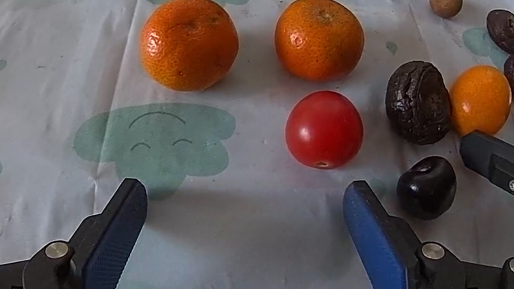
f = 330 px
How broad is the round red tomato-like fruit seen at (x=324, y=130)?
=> 30 millimeters
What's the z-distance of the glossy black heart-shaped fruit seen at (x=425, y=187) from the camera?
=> 110 millimeters
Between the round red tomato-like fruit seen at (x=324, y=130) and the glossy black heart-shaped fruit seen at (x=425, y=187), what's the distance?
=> 48 millimeters
